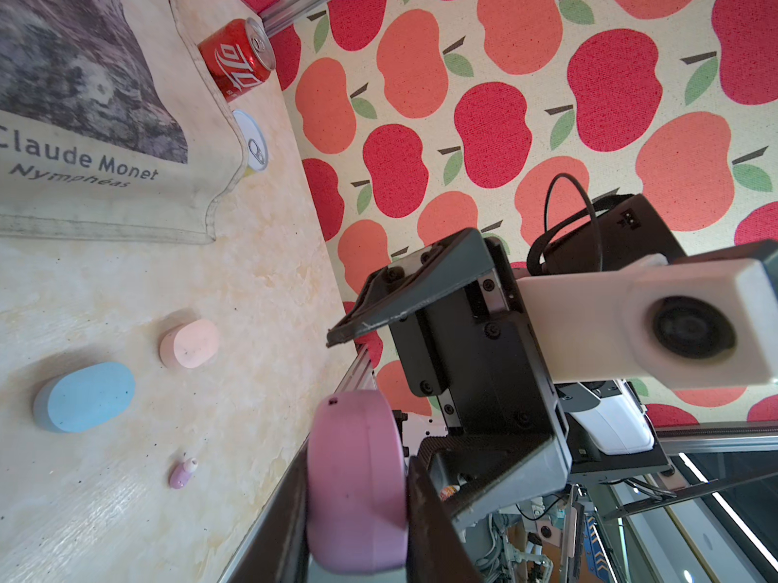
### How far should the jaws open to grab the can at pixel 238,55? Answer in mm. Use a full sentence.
In reality, the can at pixel 238,55 is 81 millimeters wide.

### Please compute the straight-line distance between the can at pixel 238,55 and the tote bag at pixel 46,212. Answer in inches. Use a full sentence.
As the crow flies, the can at pixel 238,55 to the tote bag at pixel 46,212 is 10.3 inches.

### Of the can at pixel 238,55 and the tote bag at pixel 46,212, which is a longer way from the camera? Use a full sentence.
Of the pair the can at pixel 238,55 and the tote bag at pixel 46,212, the one farther out is the can.

